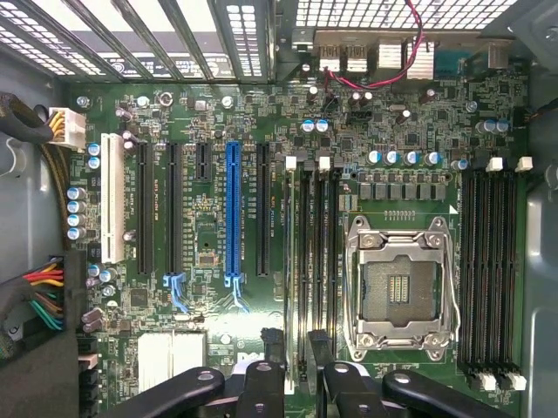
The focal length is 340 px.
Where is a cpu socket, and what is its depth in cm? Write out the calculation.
Location: (399, 302)
Endpoints: (401, 230), (401, 348)
Size in the image = 348 - 230 = 118 px
Real size ~ 8.4 cm
Depth = focal length * real size / size in the image = 340 * 8.4 / 118 = 24.2 cm
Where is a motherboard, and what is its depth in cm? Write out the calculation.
Location: (297, 206)
Endpoints: (73, 242), (523, 240)
Size in the image = sqrt((523 - 73)**2 + (242 - 240)**2) = 450 px
Real size ~ 32.1 cm
Depth = focal length * real size / size in the image = 340 * 32.1 / 450 = 24.3 cm
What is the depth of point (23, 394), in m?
0.174
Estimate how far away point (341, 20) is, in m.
0.195
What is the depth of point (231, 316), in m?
0.244
